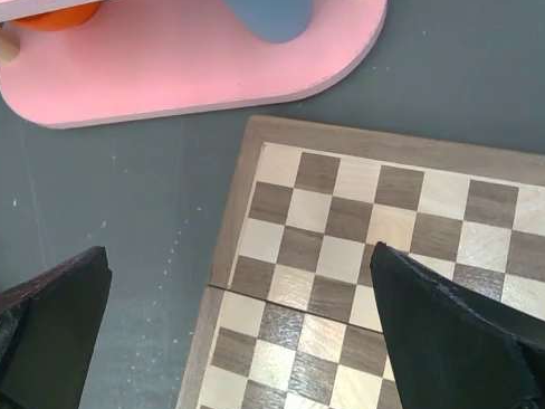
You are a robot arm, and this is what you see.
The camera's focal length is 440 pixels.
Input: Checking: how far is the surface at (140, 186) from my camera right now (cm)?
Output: 41
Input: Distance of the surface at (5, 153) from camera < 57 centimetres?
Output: yep
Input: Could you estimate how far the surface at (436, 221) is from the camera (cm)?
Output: 31
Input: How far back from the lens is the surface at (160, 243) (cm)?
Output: 39
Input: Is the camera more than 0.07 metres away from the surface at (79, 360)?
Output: yep
